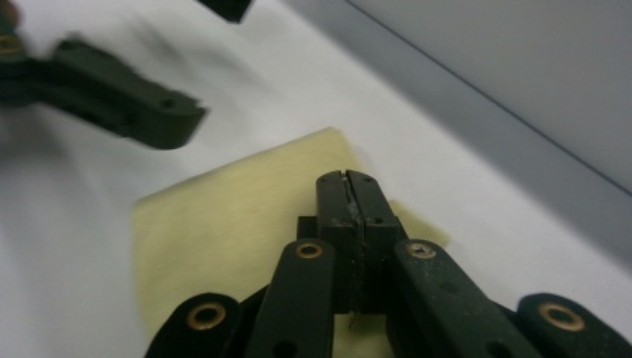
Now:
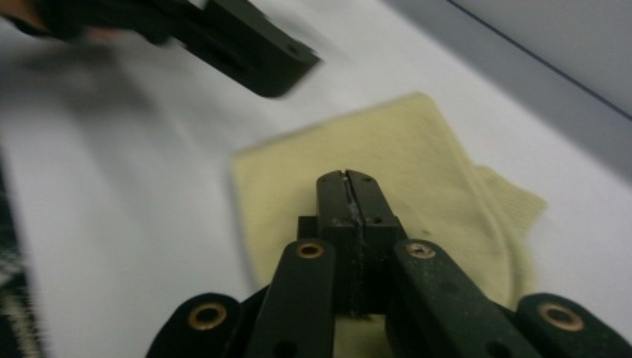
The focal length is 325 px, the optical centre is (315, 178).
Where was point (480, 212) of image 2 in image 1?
hidden
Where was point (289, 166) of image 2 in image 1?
[195, 216]
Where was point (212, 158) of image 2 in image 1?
[123, 209]
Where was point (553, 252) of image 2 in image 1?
hidden
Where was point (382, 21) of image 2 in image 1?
[307, 47]
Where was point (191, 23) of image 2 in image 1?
moved
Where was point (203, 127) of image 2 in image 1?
[116, 175]
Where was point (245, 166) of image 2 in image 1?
[152, 217]
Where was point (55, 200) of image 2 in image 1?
out of view
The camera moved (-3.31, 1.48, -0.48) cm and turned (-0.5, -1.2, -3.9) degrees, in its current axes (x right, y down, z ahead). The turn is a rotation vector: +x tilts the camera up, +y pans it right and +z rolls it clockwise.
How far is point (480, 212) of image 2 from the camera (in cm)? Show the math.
Match in image 1: hidden, so can't triangulate
Depth ≈ 9.2 cm
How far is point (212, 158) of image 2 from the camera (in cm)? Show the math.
Match in image 1: (123, 209)
Lens distortion: small
With the camera's turn undone = (123, 209) rotated by (0.5, 1.2, 3.9) degrees = (131, 193)
Disparity in x = 131 - 212 = -81 px
Pixels from centre = 131 - 315 = -184 px
Depth = (focal length · move right - pixels from centre · move ahead) / disparity = (325 · (-3.31) - (-184) · (-0.48)) / (-81) = (-1075.75 - 88.32) / (-81) = -1164.07 / (-81) = 14.4 cm
